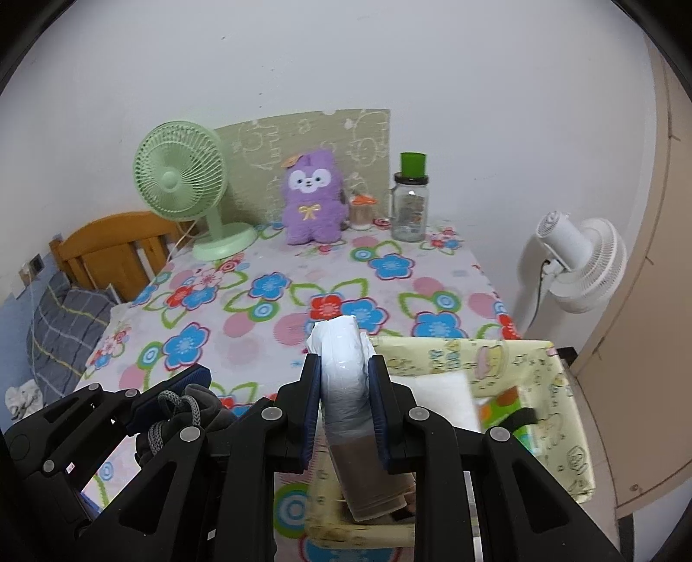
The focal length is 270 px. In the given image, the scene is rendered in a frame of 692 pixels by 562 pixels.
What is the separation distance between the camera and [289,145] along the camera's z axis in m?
0.560

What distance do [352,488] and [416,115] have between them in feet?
2.198

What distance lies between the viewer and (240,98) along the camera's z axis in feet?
1.567

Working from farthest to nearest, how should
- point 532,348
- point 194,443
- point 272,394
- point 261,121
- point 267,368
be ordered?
1. point 261,121
2. point 267,368
3. point 272,394
4. point 532,348
5. point 194,443

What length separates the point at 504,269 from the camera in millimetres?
739

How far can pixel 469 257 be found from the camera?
49.6 cm

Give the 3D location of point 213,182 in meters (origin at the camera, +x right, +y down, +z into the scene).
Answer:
(-0.248, -0.215, 0.428)

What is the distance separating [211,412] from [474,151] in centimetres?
71.5

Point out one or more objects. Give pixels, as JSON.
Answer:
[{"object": "yellow patterned fabric basket", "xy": [562, 415]}, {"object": "white floor fan", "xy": [580, 263]}, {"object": "grey plaid cushion", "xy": [60, 320]}]

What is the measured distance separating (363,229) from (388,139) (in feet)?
0.757

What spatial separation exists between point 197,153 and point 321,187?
26.5 centimetres

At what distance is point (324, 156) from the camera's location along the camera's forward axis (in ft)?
1.814

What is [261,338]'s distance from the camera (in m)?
0.356

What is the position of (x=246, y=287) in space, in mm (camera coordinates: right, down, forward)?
(-174, -16, 455)

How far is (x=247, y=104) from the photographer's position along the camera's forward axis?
0.489 metres

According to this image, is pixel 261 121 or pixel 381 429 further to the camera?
pixel 261 121

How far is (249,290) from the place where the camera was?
17.59 inches
